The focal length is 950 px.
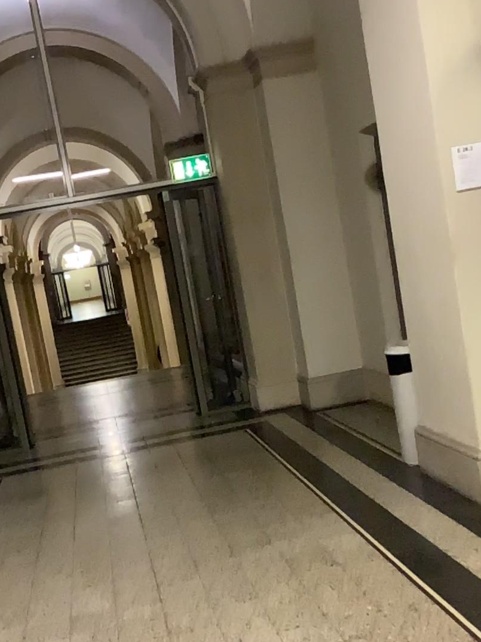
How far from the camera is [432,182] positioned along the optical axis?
4739mm

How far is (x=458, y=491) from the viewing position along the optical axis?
4.99 meters

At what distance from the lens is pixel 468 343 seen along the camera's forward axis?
15.7 ft

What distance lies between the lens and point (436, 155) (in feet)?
15.4

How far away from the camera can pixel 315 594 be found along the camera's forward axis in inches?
152

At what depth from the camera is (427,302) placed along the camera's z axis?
4982 mm

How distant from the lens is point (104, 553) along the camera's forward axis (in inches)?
191
